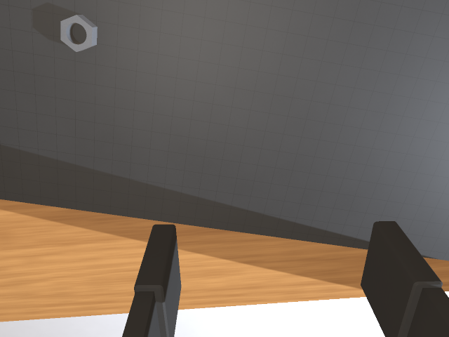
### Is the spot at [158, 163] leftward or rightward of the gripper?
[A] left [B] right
[A] left

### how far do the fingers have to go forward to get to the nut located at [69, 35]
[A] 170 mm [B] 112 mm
[B] 112 mm

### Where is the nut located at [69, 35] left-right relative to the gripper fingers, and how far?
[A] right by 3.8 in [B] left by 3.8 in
[B] left by 3.8 in

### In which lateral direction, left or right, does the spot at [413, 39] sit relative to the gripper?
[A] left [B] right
[B] right

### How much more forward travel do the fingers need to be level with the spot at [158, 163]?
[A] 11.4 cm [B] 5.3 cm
[A] 11.4 cm

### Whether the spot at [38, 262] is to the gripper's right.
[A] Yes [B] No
[B] No

